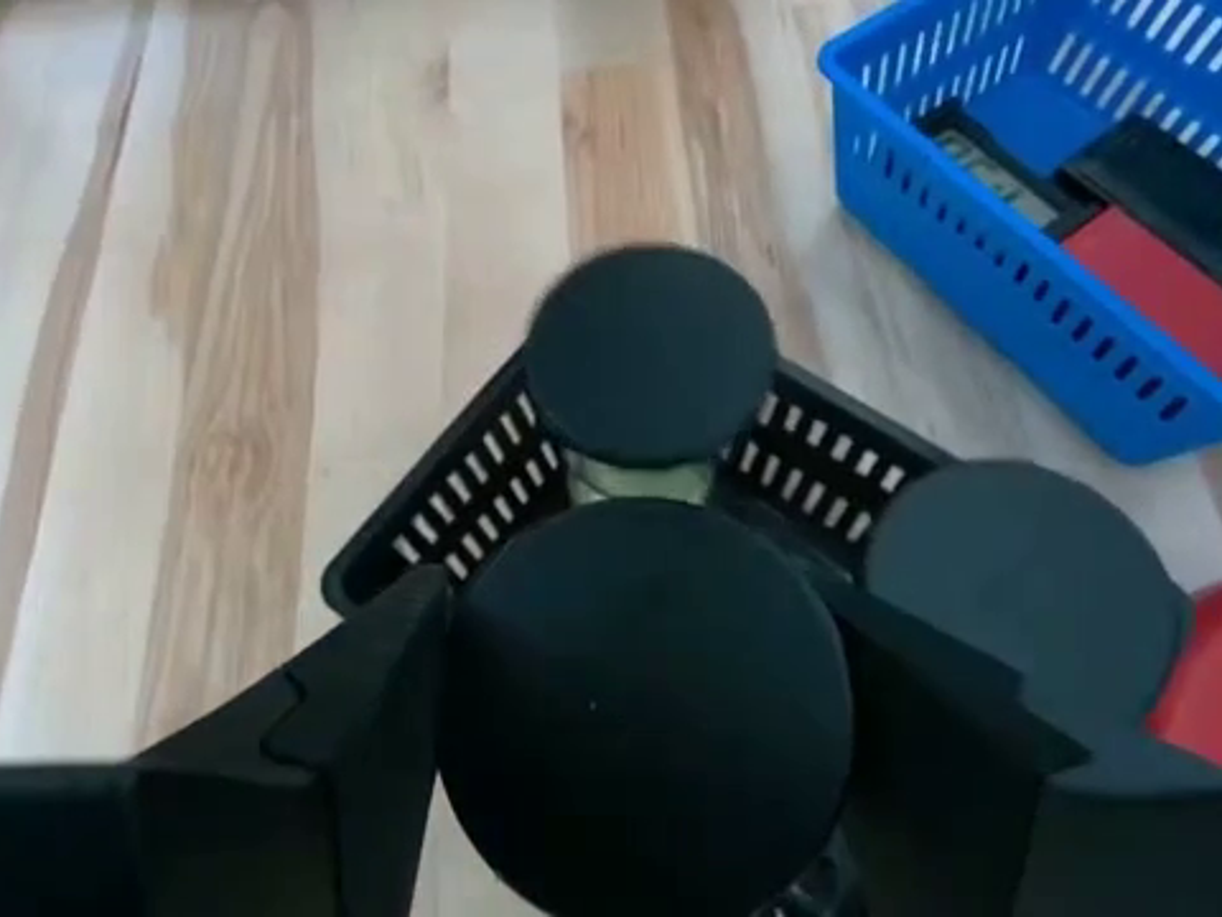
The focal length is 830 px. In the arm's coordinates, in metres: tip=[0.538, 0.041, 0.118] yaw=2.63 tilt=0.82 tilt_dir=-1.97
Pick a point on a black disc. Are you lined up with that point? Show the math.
Black disc: at (650, 689)
Where the gripper would land, going straight down: (627, 604)
Gap right in the picture ~ 0.002 m
Gap up in the picture ~ -0.015 m
Picture right, in the arm's axes = (cos(yaw), sin(yaw)) = (cos(2.63), sin(2.63)) = (-0.872, 0.490)
Picture up, in the arm's axes = (-sin(yaw), cos(yaw)) = (-0.490, -0.872)
Move = gap right * picture right + gap up * picture up = 0.002 * (-0.872, 0.490) + (-0.015) * (-0.490, -0.872) = (0.006, 0.014) m
New position = tip + move = (0.538, 0.041) + (0.006, 0.014) = (0.544, 0.055) m
Distance to move = sqrt(0.006**2 + 0.014**2) = 0.015 m
Lined up (within 0.02 m)? 0.015 < 0.02, so yes
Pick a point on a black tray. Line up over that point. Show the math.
Black tray: at (469, 485)
Where the gripper would land, going straight down: (627, 604)
Gap right in the picture ~ -0.040 m
Gap up in the picture ~ 0.057 m
Picture right, in the arm's axes = (cos(yaw), sin(yaw)) = (cos(2.63), sin(2.63)) = (-0.872, 0.490)
Picture up, in the arm's axes = (-sin(yaw), cos(yaw)) = (-0.490, -0.872)
Move = gap right * picture right + gap up * picture up = -0.040 * (-0.872, 0.490) + 0.057 * (-0.490, -0.872) = (0.007, -0.069) m
New position = tip + move = (0.538, 0.041) + (0.007, -0.069) = (0.545, -0.028) m
Distance to move = sqrt(0.007**2 + (-0.069)**2) = 0.069 m
Lined up to begin with (within 0.02 m)? 0.069 >= 0.02, so no
